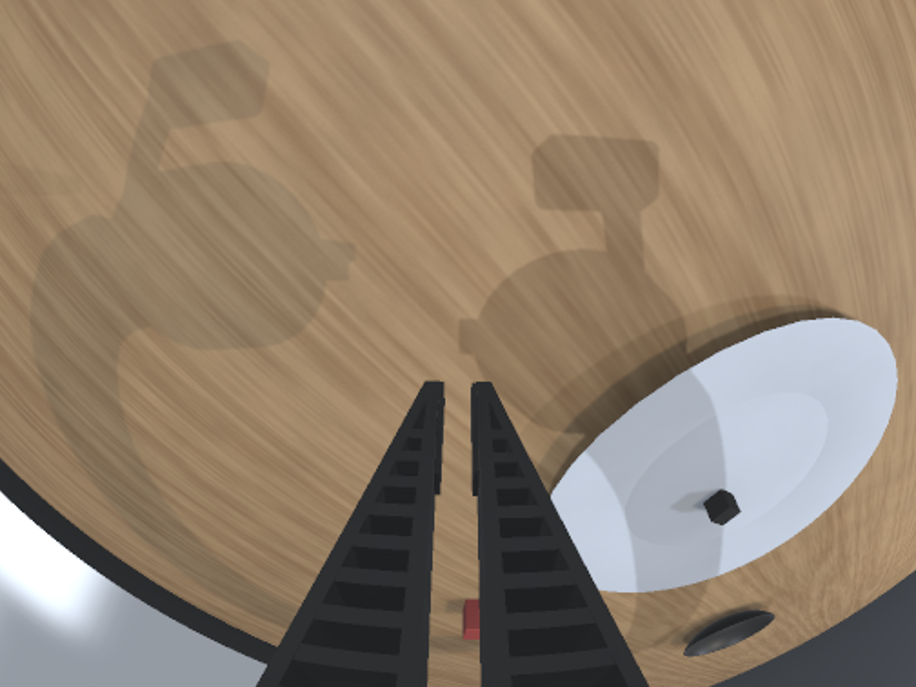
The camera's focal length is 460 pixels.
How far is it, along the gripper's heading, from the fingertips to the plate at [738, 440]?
0.088 meters
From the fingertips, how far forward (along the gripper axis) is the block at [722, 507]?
0.075 meters
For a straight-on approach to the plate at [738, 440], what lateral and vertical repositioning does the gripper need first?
right 0.167 meters, down 0.121 meters
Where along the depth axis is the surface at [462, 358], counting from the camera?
0.203 meters
